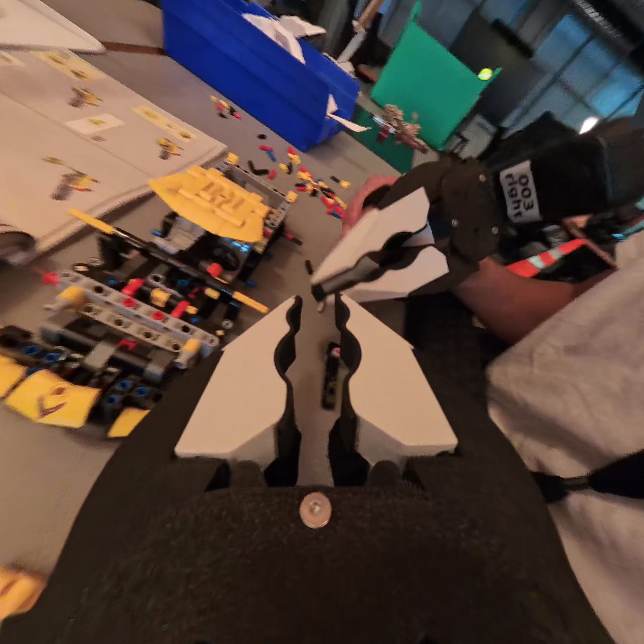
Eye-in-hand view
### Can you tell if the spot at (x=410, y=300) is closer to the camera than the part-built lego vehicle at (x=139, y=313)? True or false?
False

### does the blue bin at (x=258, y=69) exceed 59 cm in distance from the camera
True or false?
False

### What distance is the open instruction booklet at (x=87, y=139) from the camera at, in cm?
23.9 cm

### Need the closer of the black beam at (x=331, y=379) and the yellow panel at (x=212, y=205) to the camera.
The yellow panel

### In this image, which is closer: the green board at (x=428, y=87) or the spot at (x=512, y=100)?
The green board at (x=428, y=87)

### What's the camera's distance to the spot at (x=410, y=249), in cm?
20.3 cm

